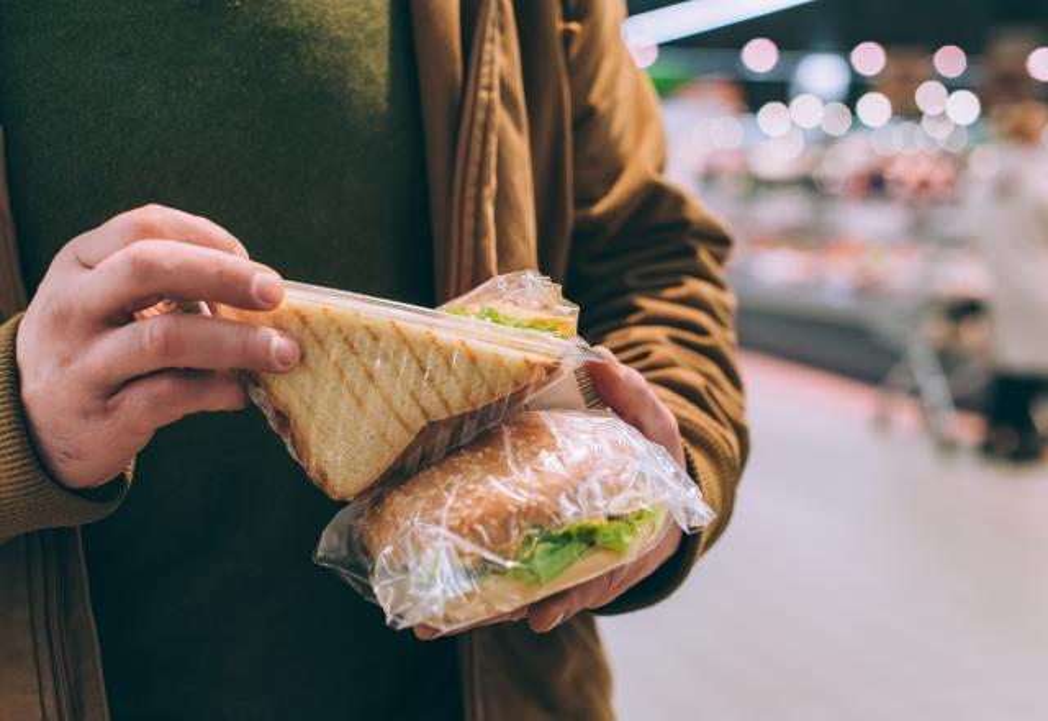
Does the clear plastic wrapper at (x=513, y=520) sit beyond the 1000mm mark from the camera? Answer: no
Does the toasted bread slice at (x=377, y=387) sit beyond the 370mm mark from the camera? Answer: yes
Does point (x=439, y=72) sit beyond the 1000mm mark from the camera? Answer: no
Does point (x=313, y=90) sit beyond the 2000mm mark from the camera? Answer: no
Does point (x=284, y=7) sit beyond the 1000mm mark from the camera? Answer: no
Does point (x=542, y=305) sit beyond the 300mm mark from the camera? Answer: yes
